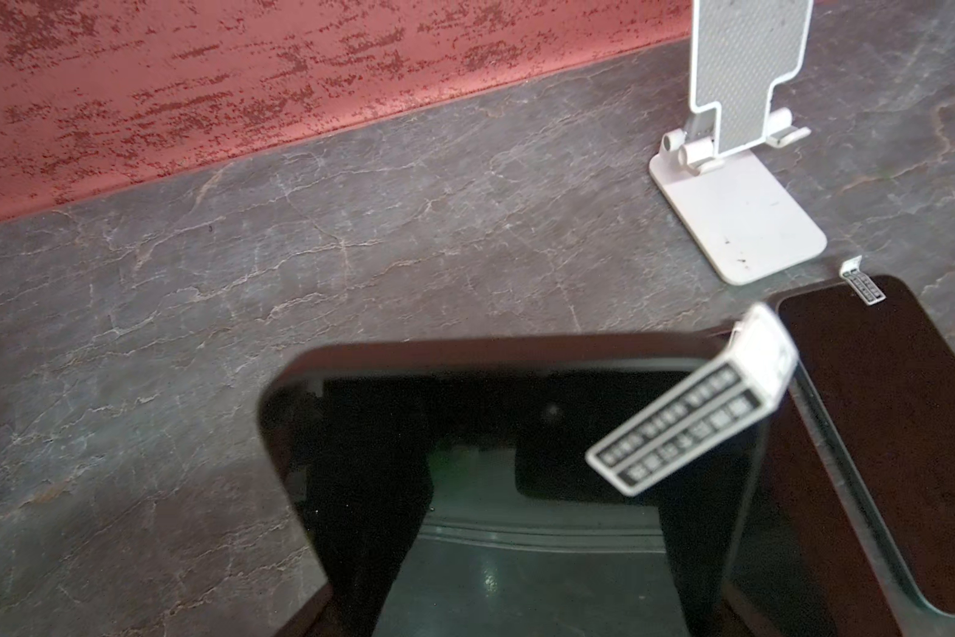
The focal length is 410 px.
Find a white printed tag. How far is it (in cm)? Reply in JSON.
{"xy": [682, 429], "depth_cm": 5.2}
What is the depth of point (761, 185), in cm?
26.6
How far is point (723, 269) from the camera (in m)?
0.24
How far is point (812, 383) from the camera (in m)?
0.21
